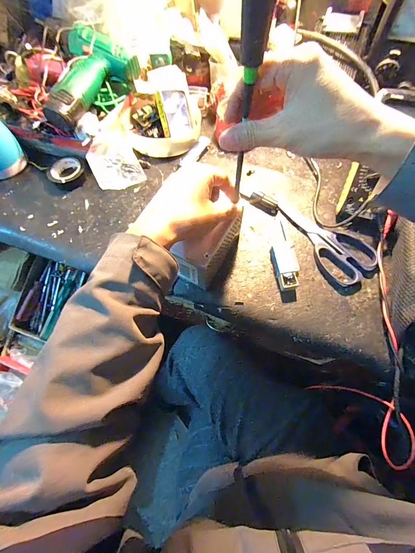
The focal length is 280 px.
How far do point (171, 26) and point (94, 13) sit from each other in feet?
0.526

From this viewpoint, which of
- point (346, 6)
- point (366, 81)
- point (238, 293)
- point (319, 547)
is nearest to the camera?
point (319, 547)

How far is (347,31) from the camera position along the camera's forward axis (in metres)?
0.520

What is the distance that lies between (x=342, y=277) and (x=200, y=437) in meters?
0.437

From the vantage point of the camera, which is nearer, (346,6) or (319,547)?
(319,547)

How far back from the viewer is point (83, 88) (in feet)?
1.449

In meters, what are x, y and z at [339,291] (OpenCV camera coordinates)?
(0.183, 0.021, 0.385)

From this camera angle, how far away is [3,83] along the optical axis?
0.539m

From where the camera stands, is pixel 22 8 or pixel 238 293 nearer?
pixel 238 293

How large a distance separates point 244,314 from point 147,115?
39.4 cm

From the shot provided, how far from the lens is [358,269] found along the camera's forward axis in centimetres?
38.7

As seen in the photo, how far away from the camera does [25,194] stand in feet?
1.566

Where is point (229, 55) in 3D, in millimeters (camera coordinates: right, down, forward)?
(41, -425, 534)

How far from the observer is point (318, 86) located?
0.206 m

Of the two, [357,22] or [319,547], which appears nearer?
[319,547]

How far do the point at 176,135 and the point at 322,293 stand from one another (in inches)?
14.01

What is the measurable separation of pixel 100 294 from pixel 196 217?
0.115m

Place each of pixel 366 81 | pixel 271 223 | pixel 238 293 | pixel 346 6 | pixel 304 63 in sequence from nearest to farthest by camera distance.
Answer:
1. pixel 304 63
2. pixel 238 293
3. pixel 271 223
4. pixel 366 81
5. pixel 346 6

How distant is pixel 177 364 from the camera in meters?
0.523

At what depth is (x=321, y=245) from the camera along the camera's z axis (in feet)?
1.332

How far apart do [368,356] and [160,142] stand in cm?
45.9

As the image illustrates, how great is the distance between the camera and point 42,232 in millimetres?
449

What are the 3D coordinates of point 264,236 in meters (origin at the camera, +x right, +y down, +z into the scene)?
(0.087, -0.061, 0.425)
